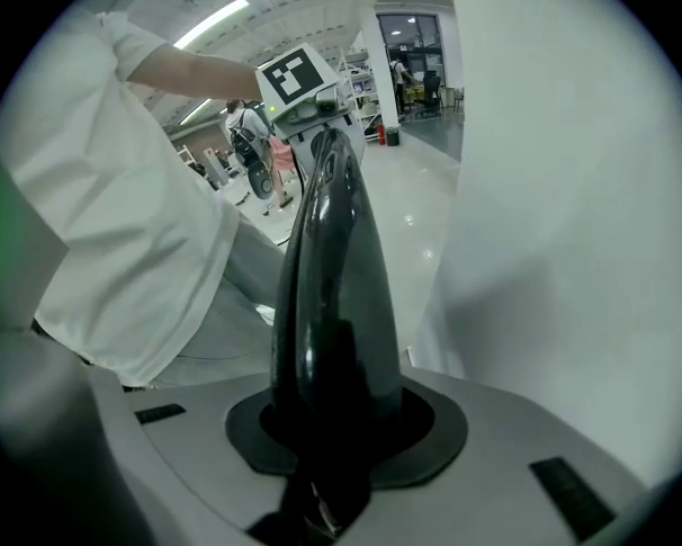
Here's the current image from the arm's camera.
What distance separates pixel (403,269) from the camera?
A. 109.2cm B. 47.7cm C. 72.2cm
A.
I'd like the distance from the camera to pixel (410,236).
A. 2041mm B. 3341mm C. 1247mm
C.
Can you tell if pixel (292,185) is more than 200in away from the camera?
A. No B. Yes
A.
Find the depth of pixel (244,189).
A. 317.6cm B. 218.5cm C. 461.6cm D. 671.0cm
A.
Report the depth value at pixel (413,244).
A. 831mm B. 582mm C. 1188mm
C.
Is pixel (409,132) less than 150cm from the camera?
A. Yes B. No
B.
